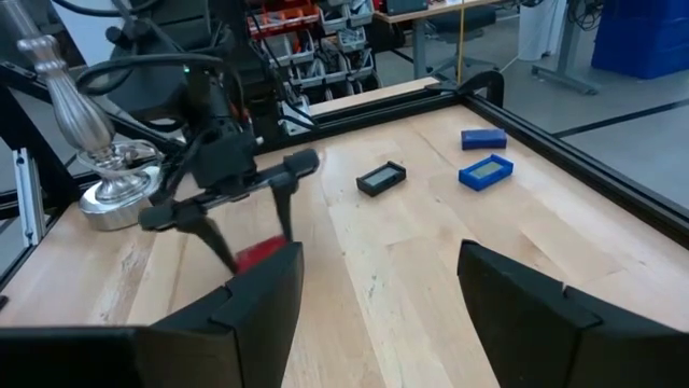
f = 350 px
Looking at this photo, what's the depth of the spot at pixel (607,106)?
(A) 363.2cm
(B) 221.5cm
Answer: B
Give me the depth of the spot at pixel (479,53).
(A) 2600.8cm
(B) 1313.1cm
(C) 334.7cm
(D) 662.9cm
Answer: C
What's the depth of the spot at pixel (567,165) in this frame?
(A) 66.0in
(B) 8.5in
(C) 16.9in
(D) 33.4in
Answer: C
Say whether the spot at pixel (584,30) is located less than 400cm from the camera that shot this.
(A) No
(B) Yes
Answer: B
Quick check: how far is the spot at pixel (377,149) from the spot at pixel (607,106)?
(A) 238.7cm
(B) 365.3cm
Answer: A
